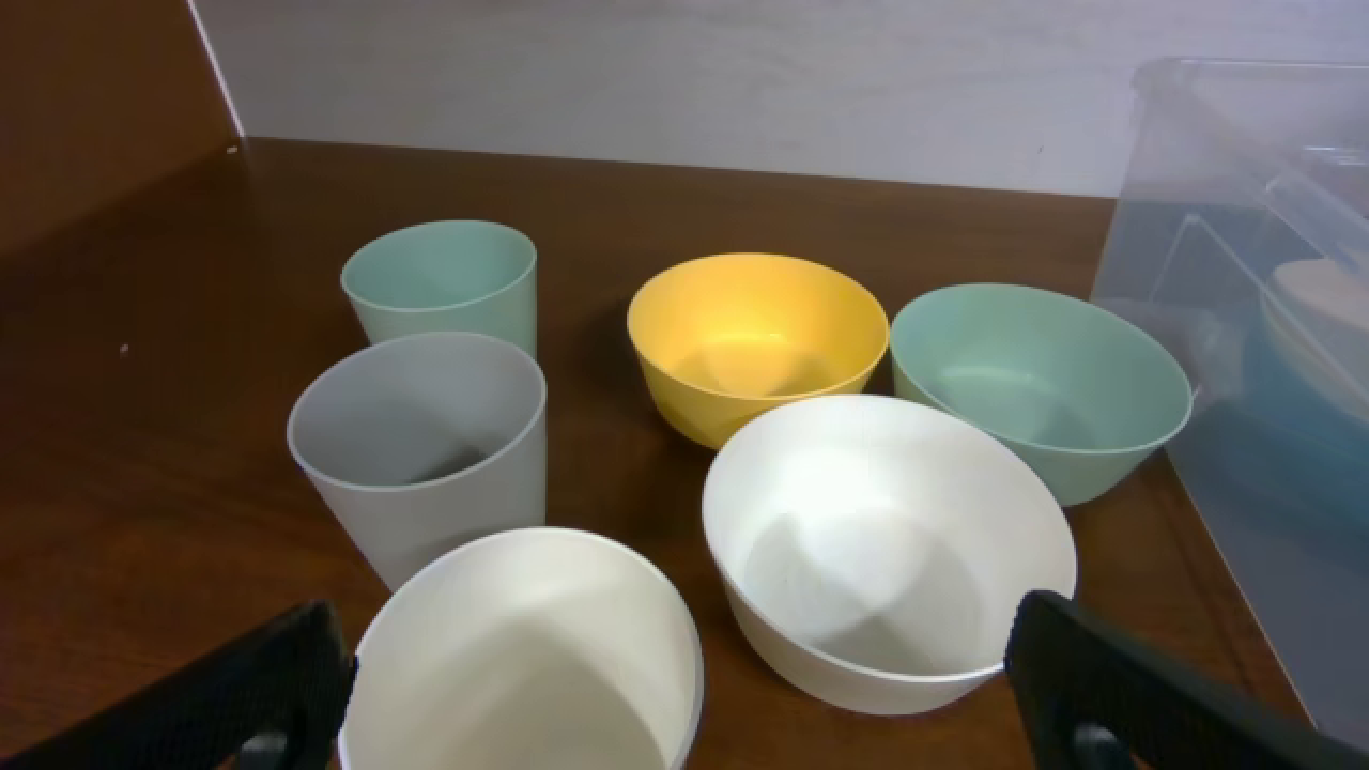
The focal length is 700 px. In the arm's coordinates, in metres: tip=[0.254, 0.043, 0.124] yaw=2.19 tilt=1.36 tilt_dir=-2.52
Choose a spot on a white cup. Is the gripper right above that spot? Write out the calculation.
White cup: pixel (416, 430)
Going straight down, the gripper lands: below the image
Error right in the image ≈ -0.101 m
Error up in the image ≈ 0.139 m
Image right, in the arm's axes = (cos(yaw), sin(yaw)) = (cos(2.19), sin(2.19)) = (-0.580, 0.814)
Image up, in the arm's axes = (-sin(yaw), cos(yaw)) = (-0.814, -0.580)
Move = error right × image right + error up × image up = -0.101 × (-0.580, 0.814) + 0.139 × (-0.814, -0.580) = (-0.055, -0.163) m
New position = tip + move = (0.254, 0.043) + (-0.055, -0.163) = (0.199, -0.120) m
Length of the move = √((-0.055)² + (-0.163)²) = 0.172 m
Lined up (within 0.02 m)? 0.172 ≥ 0.02, so no
